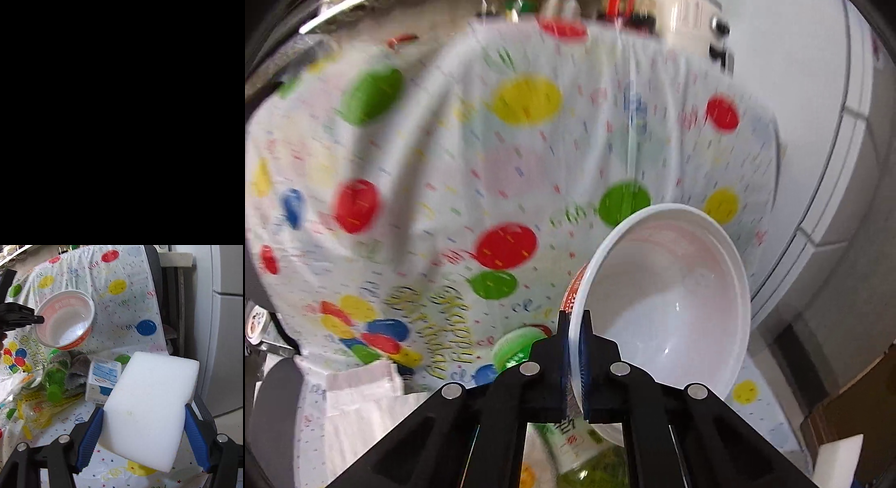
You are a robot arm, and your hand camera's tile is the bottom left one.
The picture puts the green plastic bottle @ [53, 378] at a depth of 30.5 cm.
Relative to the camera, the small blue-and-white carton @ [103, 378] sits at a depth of 28.2 cm.
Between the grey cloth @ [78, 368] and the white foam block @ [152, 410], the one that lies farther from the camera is the grey cloth.
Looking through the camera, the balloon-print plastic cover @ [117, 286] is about 36.5 cm away.
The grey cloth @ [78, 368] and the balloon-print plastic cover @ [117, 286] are 23.1 cm apart.
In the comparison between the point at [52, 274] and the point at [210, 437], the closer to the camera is the point at [210, 437].
